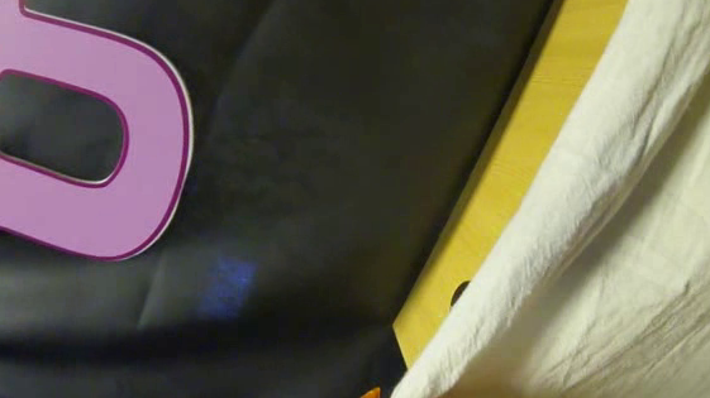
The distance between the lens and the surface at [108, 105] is 0.338 m.
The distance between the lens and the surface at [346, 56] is 0.394 m.
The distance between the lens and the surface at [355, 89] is 0.411 m.
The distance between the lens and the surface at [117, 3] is 0.305 m.
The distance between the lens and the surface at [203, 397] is 0.451 m.
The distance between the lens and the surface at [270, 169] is 0.416 m.
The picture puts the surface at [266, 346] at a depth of 0.483 m.
